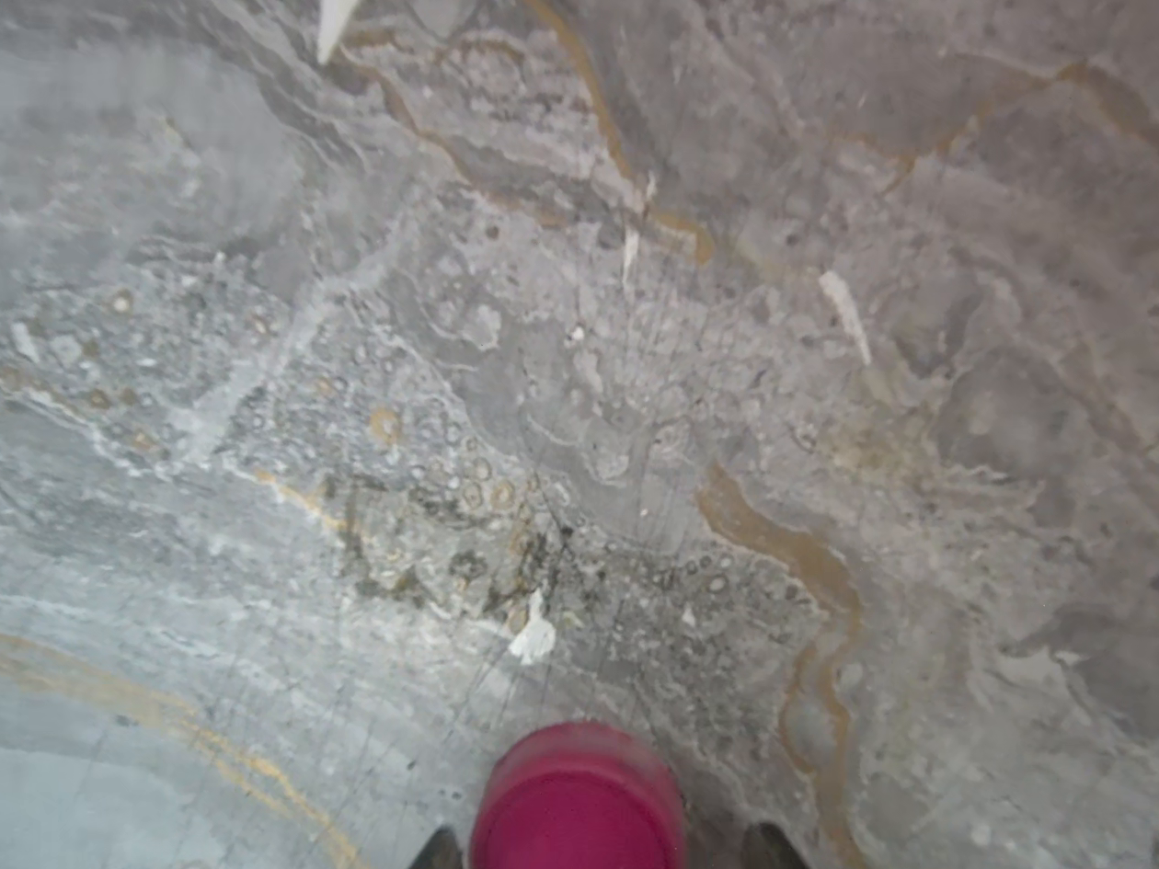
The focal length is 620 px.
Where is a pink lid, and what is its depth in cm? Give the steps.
Position in the image: (576, 852)
Edges: (470, 845), (685, 845)
Size in the image = 685 - 470 = 215 px
Actual size ≈ 2.9 cm
Depth = focal length · actual size / size in the image = 620 · 2.9 / 215 = 8.4 cm
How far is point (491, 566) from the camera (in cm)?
9.6
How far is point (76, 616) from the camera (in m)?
0.10
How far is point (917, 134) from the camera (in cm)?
8.3
